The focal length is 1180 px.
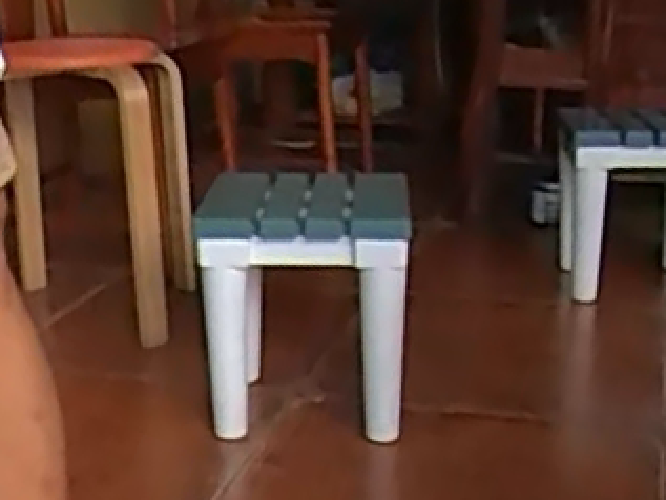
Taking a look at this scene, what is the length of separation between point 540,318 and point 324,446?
533 mm

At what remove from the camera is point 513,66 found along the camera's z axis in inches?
93.98

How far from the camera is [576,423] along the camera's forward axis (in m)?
1.510

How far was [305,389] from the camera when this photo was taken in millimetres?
1600

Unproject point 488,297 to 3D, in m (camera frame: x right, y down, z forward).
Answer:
(0.259, 0.080, 1.974)

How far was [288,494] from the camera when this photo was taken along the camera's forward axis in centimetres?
132.8

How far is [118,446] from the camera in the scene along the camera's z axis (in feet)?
4.835

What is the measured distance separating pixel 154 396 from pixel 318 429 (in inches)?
8.92

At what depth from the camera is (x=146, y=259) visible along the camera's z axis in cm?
176.4

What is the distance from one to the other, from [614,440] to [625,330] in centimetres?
45.3

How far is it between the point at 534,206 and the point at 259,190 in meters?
1.002

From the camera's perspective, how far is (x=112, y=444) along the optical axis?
1481 mm

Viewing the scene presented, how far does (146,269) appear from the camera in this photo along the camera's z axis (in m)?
1.774

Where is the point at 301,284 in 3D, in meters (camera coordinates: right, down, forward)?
(-0.048, 0.054, 1.801)

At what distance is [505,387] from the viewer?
5.216 feet

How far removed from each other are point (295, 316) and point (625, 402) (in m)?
0.514

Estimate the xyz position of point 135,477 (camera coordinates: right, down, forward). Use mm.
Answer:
(-227, 263, 1343)
